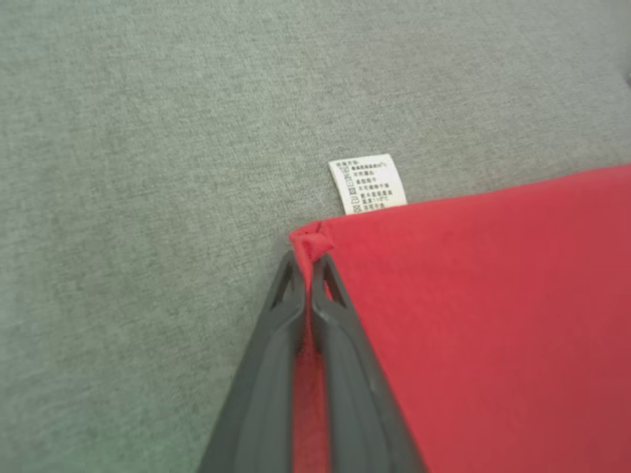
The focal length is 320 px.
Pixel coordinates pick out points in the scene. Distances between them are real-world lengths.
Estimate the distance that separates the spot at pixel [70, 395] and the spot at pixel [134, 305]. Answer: 2.8cm
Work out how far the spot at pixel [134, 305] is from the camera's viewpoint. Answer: 8.8cm
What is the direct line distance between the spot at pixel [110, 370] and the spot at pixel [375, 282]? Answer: 8.4cm
